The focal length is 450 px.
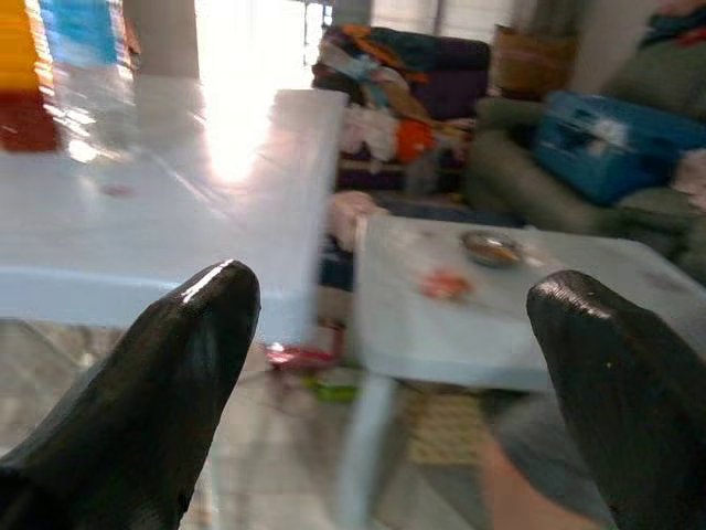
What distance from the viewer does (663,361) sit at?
66 mm

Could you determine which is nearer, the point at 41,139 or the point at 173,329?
the point at 173,329

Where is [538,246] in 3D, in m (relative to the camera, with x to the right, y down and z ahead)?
(0.407, -0.032, 0.995)

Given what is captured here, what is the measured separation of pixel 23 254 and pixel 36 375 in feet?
3.315

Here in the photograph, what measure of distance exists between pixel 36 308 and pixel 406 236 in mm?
776

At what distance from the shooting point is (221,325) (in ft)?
0.270

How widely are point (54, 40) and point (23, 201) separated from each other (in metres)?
0.148

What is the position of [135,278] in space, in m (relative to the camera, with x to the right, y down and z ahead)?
(-0.130, 0.010, 0.263)

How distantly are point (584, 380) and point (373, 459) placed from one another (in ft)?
2.518

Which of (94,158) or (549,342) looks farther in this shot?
(94,158)

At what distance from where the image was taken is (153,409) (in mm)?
61

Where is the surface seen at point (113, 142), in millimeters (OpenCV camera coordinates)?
(-232, -113, 427)

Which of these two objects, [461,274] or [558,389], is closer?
[558,389]

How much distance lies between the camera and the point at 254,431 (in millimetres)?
1003

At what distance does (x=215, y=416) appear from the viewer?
0.082 meters

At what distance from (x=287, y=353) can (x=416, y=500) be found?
1.479 feet

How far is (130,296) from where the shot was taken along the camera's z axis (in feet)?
0.873

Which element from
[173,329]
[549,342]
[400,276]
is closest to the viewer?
[173,329]

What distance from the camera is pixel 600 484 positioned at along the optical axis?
3.04 inches

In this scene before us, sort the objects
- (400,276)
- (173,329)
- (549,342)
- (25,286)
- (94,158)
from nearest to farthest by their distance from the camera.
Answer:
1. (173,329)
2. (549,342)
3. (25,286)
4. (94,158)
5. (400,276)

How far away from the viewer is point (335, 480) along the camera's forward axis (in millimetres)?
926

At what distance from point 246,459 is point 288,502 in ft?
0.426

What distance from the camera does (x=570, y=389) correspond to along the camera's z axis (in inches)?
3.38
